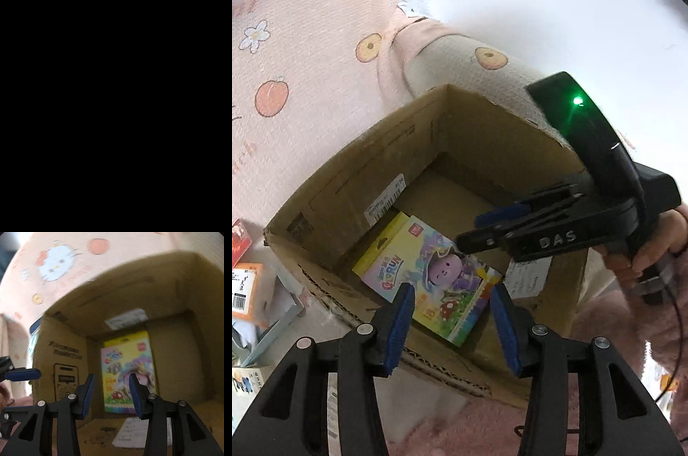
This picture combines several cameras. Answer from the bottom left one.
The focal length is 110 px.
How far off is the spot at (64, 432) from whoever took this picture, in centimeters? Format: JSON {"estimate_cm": 4.2}
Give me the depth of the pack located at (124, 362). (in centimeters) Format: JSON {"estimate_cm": 25.3}
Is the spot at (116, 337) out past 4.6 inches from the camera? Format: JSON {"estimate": true}
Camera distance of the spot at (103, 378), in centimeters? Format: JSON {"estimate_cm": 26.4}
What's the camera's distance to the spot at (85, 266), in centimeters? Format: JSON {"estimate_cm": 28.0}
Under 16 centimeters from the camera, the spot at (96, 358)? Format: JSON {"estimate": false}
